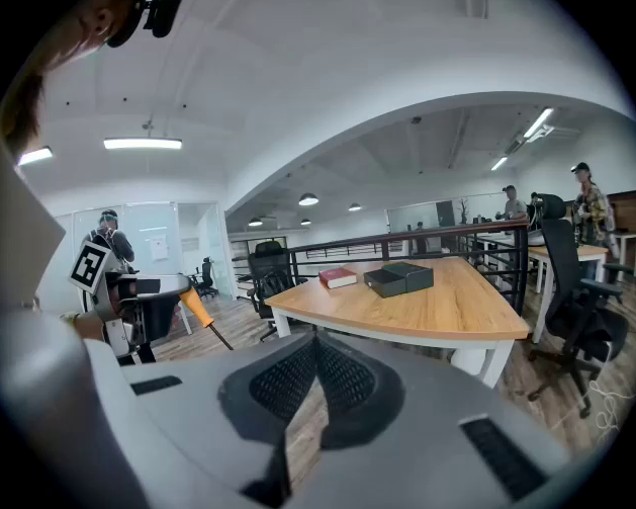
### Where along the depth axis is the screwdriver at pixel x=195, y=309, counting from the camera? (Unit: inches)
About 7.4 inches.

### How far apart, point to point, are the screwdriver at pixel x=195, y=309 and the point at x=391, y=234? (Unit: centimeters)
Around 147.6 centimeters, point to point.

